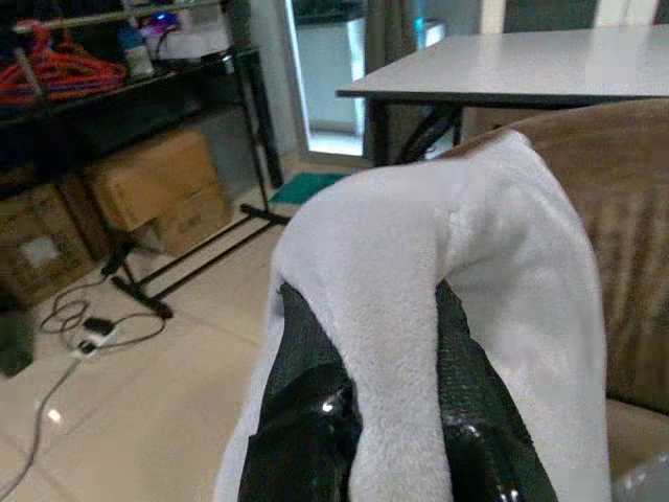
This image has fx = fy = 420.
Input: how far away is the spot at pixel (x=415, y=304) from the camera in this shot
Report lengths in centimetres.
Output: Estimated at 6.3 cm.
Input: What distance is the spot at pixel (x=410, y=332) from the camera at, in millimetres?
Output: Depth: 60 mm.
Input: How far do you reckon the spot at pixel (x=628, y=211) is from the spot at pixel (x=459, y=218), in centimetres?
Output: That's roughly 52.0 cm.
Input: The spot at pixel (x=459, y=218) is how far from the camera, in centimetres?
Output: Depth: 8.9 cm.
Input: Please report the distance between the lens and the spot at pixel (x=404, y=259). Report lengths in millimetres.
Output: It's 67 mm away.
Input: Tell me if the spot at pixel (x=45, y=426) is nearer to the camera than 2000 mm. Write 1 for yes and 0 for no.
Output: 1
